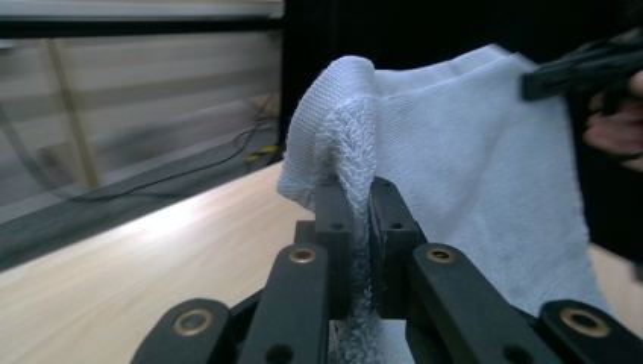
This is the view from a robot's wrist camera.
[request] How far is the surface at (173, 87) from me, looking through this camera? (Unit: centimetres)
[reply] around 146.5 cm
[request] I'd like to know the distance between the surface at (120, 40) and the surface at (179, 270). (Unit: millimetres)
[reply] around 1201 mm
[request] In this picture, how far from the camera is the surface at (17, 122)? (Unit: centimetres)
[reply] around 109.2 cm
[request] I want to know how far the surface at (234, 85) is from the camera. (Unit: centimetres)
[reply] around 172.4 cm
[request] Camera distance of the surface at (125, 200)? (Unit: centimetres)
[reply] around 139.6 cm
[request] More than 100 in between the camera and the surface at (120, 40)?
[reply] no
